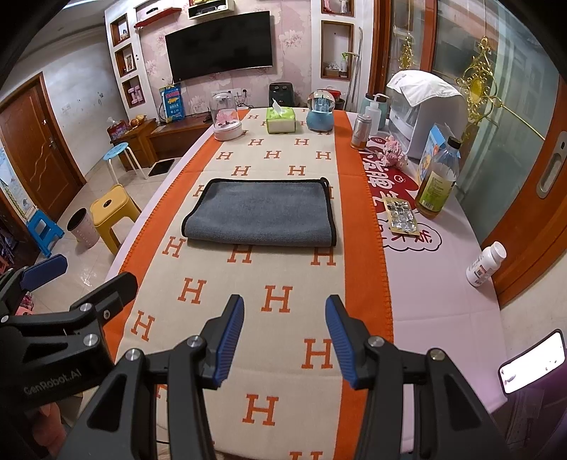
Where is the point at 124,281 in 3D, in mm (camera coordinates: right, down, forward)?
(-97, 23, 104)

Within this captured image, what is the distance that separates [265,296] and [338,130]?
0.667 meters

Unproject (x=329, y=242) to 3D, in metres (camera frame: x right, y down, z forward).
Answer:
(0.078, -0.002, 0.375)

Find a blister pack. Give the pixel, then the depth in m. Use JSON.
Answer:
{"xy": [402, 216], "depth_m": 0.432}

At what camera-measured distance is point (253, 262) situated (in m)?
0.379

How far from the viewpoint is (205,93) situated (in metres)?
1.827

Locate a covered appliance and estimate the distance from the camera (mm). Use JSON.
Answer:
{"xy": [425, 110], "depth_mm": 442}

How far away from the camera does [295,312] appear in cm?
32.3

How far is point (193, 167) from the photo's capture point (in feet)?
1.935

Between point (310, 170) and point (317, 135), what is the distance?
0.767 ft

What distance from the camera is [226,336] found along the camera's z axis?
8.7 cm

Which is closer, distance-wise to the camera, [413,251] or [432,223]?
[413,251]

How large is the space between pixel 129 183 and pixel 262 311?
2461 millimetres

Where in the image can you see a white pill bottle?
(486, 264)

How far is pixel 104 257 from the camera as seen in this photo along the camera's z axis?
1.313 m

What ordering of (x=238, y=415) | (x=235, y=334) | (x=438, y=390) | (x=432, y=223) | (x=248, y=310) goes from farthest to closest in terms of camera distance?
1. (x=432, y=223)
2. (x=248, y=310)
3. (x=238, y=415)
4. (x=235, y=334)
5. (x=438, y=390)

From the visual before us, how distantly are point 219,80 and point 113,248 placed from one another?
6.198 ft

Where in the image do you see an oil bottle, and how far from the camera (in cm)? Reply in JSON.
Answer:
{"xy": [438, 177], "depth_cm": 35.9}

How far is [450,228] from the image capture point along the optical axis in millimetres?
419

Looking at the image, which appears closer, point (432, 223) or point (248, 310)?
point (248, 310)

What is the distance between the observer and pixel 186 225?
15.45 inches
